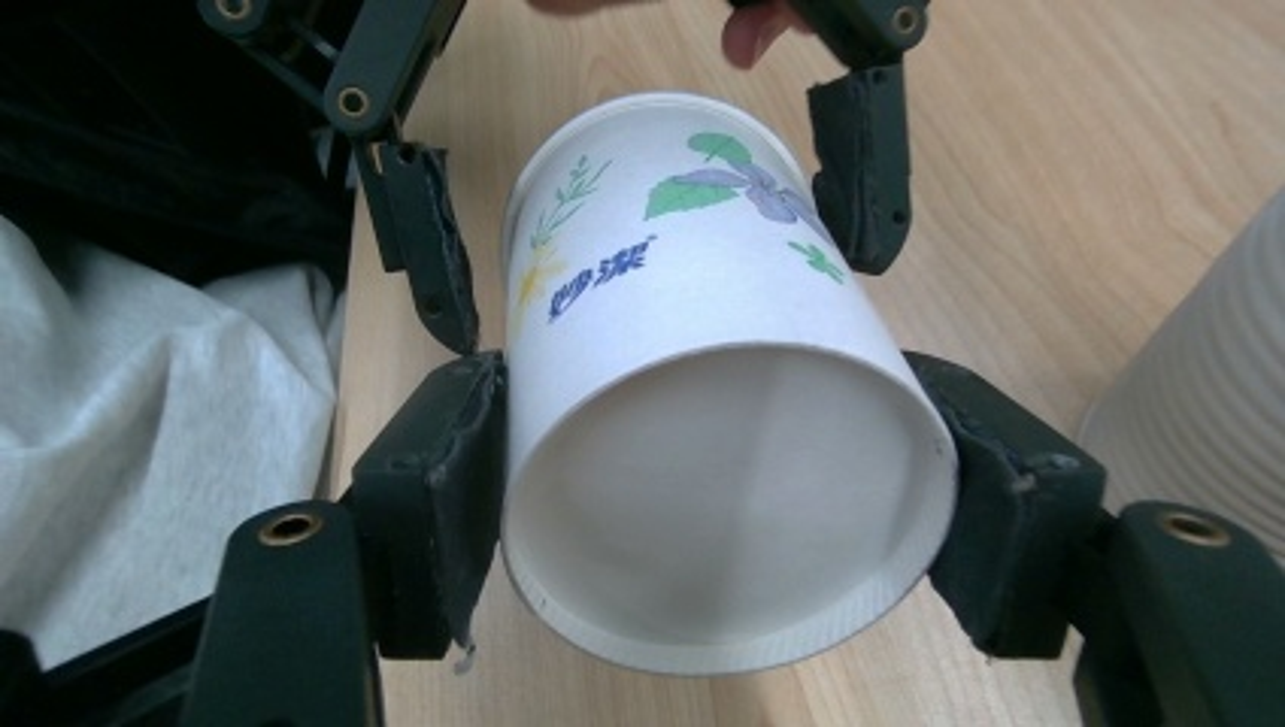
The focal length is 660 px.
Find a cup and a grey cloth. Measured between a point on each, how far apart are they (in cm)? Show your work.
Cup: at (728, 498), depth ~ 7.5 cm
Grey cloth: at (168, 377), depth ~ 22.4 cm
Gap in the image plane ~ 17.2 cm
Depth gap = 22.4 - 7.5 = 14.9 cm
Distance = sqrt(gap in the image plane**2 + depth gap**2) = sqrt(17.2**2 + 14.9**2) = 22.8 cm
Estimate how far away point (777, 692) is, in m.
0.172
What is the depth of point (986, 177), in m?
0.252
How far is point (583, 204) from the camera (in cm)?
9.0
